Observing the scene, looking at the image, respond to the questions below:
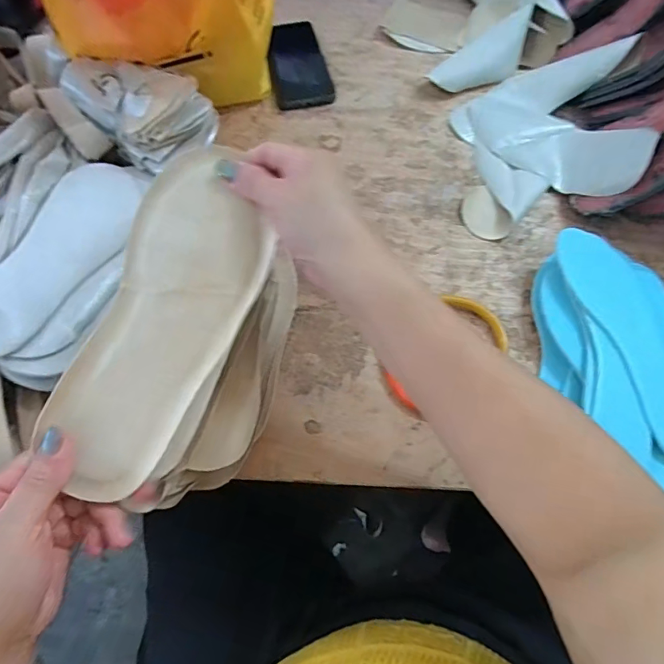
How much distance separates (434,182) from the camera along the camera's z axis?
0.522 meters

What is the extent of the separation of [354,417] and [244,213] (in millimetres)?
194

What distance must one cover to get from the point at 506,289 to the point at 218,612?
469 mm

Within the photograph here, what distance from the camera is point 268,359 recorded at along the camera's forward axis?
0.394m

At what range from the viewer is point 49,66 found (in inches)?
19.46

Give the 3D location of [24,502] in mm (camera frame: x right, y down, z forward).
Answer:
(-169, 93, 245)

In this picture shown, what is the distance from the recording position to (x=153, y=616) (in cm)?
48.7

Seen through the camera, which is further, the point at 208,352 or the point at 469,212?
the point at 469,212

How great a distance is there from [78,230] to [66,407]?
23.8cm

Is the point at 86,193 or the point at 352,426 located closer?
the point at 352,426

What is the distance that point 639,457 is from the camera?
35.6 cm

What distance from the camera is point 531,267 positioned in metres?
0.465

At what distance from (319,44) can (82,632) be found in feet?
3.790

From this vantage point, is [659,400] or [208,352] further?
[659,400]

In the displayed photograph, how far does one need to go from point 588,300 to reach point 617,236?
14.0 cm

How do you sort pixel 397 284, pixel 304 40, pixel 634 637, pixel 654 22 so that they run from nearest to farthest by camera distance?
pixel 634 637, pixel 397 284, pixel 654 22, pixel 304 40

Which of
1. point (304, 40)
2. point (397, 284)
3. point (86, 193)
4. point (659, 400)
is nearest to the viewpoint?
point (397, 284)

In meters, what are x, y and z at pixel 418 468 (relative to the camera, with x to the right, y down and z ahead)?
(0.073, 0.114, 0.375)

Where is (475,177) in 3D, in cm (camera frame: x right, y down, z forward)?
(16.8, -18.1, 52.4)

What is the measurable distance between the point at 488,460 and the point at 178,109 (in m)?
0.446

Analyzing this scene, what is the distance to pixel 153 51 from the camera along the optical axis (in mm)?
451

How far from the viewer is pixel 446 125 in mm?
565

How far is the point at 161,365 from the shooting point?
0.288 metres
